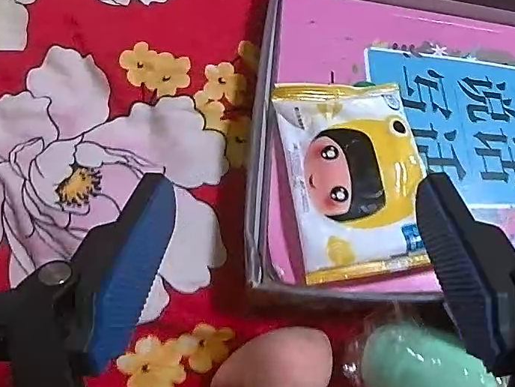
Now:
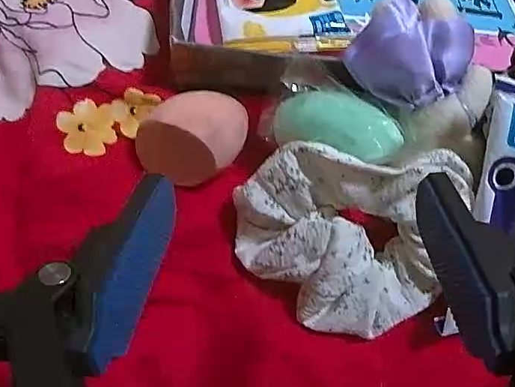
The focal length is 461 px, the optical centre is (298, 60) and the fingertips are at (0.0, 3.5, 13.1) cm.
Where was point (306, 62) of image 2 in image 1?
[402, 305]
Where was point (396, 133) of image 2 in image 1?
[488, 380]
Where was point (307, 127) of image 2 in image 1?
[400, 383]
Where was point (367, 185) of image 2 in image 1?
out of view
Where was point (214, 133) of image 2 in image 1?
out of view
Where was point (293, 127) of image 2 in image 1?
[385, 381]
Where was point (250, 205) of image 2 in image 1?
out of view
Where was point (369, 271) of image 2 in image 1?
out of view
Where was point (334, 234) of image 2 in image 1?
out of view
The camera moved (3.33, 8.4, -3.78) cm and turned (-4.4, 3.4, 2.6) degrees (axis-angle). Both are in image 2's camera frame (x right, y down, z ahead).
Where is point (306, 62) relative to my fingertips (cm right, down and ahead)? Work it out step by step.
In image 1: (402, 305)
Lens distortion: too large to triangulate
Estimated depth ≈ 20.6 cm
Right of the camera = (x - centre x) × depth / focal length = (306 - 298) × 20.6 / 461 = 0.4 cm
Down from the camera = (y - centre y) × depth / focal length = (62 - 60) × 20.6 / 461 = 0.1 cm
From the fingertips = (right, down, depth) - fingertips = (0.4, 0.1, 20.6) - (0.0, 3.5, 13.1) = (0.4, -3.4, 7.5) cm
Between the fingers? no
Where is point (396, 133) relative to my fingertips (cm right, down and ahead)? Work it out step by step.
In image 1: (488, 380)
Lens distortion: too large to triangulate
Estimated depth ≈ 19.2 cm
Right of the camera = (x - centre x) × depth / focal length = (396 - 298) × 19.2 / 461 = 4.1 cm
Down from the camera = (y - centre y) × depth / focal length = (133 - 60) × 19.2 / 461 = 3.0 cm
From the fingertips = (right, down, depth) - fingertips = (4.1, 3.0, 19.2) - (0.0, 3.5, 13.1) = (4.1, -0.5, 6.1) cm
Between the fingers? no
